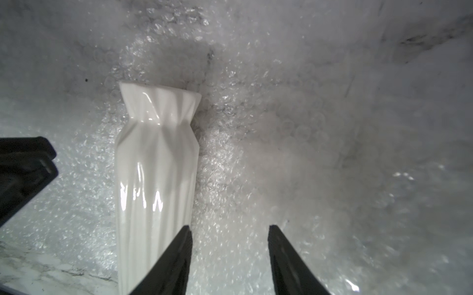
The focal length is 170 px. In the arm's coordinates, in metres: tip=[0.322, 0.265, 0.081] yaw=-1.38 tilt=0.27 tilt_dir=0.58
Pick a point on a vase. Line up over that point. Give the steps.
Vase: at (155, 165)
Spot straight below the gripper: (239, 183)
Error right in the image ≈ -0.055 m
Error up in the image ≈ 0.032 m
Image right, in the arm's axes = (cos(yaw), sin(yaw)) = (cos(-1.38), sin(-1.38)) = (0.190, -0.982)
Image up, in the arm's axes = (-sin(yaw), cos(yaw)) = (0.982, 0.190)
Move = error right · image right + error up · image up = -0.055 · (0.190, -0.982) + 0.032 · (0.982, 0.190) = (0.021, 0.060) m
New position = tip + move = (0.322, 0.265) + (0.021, 0.060) = (0.343, 0.325) m
Distance to move = √(0.021² + 0.060²) = 0.064 m
Lined up already (within 0.02 m)? 0.064 ≥ 0.02, so no
